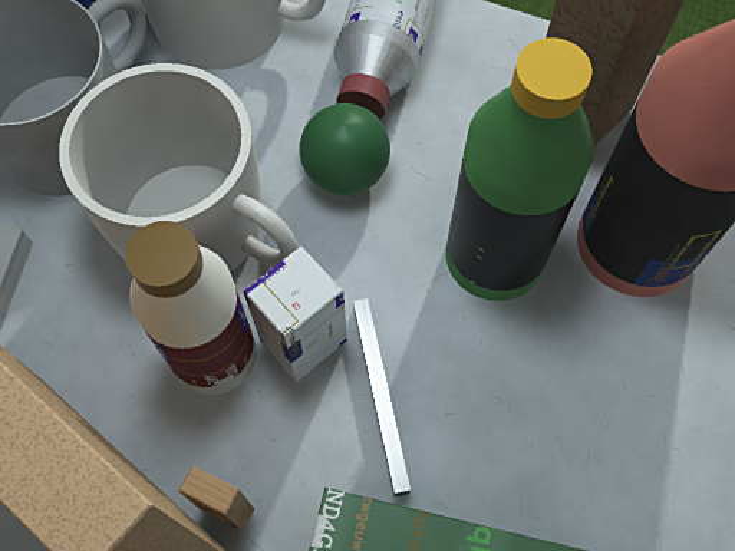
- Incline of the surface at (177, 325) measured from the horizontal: 68 degrees
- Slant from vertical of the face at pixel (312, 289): 90 degrees
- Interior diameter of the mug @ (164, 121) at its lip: 8.6 centimetres
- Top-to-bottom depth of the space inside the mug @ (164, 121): 8.6 centimetres
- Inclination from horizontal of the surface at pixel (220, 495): 0 degrees
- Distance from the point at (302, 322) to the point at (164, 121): 15.9 centimetres
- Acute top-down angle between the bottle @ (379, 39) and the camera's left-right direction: 75 degrees
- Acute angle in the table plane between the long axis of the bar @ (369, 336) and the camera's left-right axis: 78 degrees
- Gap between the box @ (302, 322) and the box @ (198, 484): 6.9 centimetres
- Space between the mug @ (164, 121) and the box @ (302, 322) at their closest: 0.7 centimetres
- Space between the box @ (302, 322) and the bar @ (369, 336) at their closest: 0.7 centimetres
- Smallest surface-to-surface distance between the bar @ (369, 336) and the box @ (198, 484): 7.1 centimetres
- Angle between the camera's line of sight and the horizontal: 66 degrees
